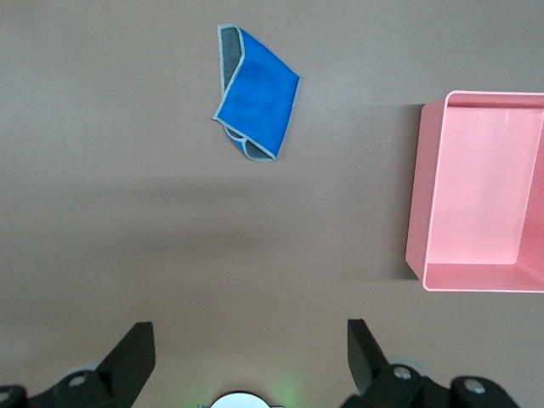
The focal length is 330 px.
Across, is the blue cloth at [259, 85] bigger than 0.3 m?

No

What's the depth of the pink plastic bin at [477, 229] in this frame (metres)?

~0.626 m

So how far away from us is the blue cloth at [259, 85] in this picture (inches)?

~22.5 in

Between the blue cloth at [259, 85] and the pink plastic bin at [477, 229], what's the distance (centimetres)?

~49.0 cm

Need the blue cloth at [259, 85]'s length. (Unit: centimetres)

~19.9 cm

